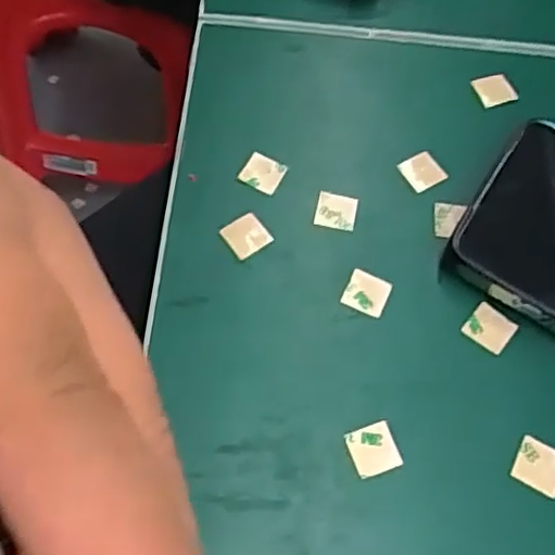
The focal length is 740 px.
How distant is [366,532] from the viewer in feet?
0.780

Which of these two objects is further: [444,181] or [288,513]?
[444,181]

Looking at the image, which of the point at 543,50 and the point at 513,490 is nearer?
the point at 513,490

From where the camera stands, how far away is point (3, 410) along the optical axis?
0.088 metres

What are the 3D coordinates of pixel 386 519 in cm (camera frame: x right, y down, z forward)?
(3.4, 7.6, 24.0)

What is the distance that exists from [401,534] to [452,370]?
0.059m

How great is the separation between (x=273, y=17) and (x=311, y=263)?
0.409 feet

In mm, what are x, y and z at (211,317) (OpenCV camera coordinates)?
(-24, 14, 267)

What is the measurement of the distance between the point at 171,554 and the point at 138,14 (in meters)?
0.723

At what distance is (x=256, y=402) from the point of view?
25.5cm

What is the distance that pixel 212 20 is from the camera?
1.078 ft

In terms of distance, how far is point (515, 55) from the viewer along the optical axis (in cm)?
33.1

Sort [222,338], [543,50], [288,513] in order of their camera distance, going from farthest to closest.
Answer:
[543,50] → [222,338] → [288,513]

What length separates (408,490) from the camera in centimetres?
24.5

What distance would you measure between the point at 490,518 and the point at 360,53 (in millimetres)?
198

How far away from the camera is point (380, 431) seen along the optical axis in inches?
9.94

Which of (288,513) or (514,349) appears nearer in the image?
(288,513)

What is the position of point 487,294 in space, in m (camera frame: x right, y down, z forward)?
(0.076, 0.006, 0.272)

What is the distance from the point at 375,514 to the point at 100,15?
67.9 cm

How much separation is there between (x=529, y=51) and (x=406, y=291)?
0.136 meters

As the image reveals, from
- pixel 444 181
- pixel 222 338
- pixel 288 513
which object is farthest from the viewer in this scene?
pixel 444 181

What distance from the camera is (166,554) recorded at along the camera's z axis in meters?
0.087

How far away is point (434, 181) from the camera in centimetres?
29.7
